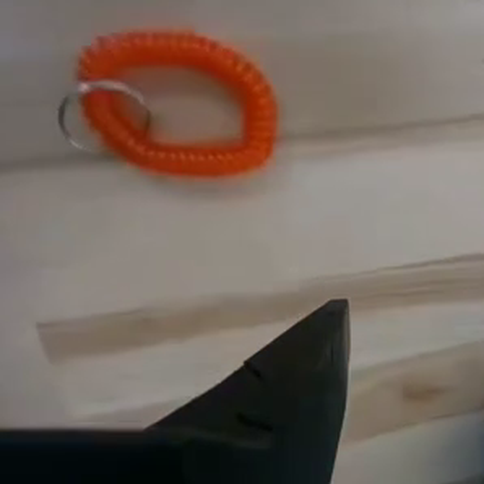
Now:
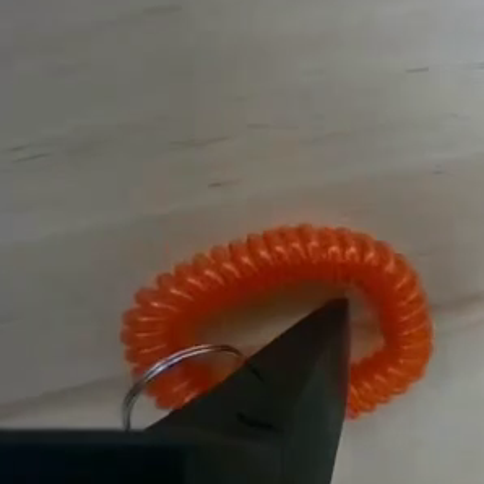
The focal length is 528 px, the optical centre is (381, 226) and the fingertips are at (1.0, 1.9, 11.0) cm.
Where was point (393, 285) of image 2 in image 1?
[257, 99]
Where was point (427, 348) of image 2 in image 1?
[269, 149]
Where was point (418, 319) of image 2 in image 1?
[268, 128]
